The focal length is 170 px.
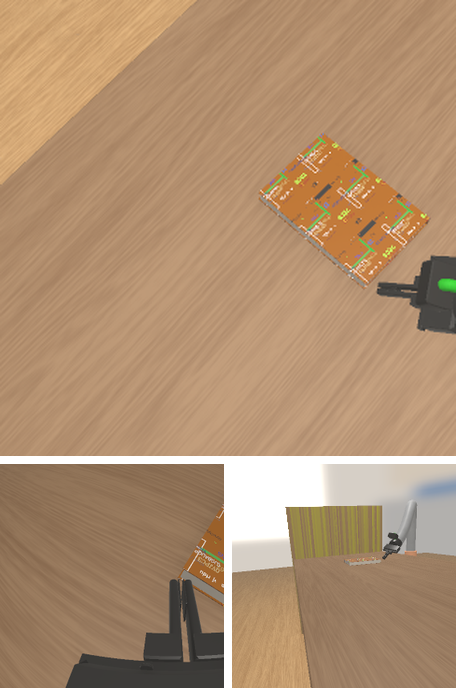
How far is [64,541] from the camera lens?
0.573ft

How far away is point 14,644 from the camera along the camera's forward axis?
5.35 inches

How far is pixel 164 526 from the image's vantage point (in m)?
0.169

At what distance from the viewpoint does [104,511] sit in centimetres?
18.7

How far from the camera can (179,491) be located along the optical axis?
193mm

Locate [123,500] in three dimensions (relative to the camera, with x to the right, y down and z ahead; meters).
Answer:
(0.009, -0.090, 0.192)

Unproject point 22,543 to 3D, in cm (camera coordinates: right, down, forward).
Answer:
(-10.8, -3.6, 18.3)

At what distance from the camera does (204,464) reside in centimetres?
22.7

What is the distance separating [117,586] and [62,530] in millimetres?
90

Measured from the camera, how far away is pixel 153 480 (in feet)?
0.680

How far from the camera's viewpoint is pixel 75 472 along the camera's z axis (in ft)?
0.769

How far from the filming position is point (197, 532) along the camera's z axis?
0.531 feet

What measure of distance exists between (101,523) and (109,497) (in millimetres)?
45

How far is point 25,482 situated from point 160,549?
256 millimetres

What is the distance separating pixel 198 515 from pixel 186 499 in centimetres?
3.2

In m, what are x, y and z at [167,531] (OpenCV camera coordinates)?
(0.056, -0.046, 0.166)
